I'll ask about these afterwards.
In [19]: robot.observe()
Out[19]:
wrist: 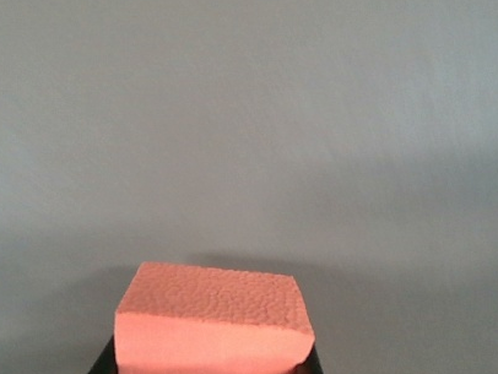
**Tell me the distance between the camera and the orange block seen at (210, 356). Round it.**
approx. 14 centimetres

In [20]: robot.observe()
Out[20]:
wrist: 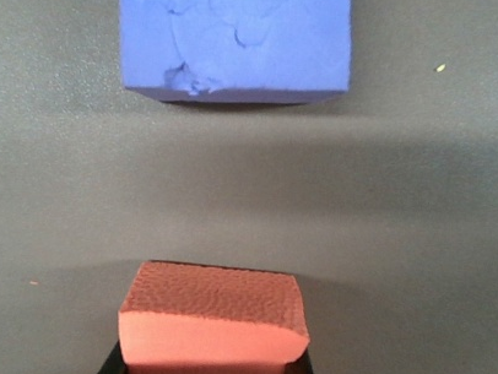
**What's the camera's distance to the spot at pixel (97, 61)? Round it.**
approx. 18 centimetres

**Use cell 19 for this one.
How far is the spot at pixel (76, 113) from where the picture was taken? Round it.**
approx. 21 centimetres

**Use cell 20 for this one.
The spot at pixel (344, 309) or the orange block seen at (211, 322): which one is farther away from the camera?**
the spot at pixel (344, 309)

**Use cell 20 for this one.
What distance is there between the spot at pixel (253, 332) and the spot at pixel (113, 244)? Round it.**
approx. 8 centimetres

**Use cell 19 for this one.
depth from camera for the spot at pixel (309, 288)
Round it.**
approx. 22 centimetres

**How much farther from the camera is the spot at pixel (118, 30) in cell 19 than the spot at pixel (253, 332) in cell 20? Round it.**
8 centimetres

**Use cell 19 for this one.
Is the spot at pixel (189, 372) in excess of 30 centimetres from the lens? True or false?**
false

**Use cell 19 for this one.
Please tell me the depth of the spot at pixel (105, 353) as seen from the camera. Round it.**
approx. 14 centimetres

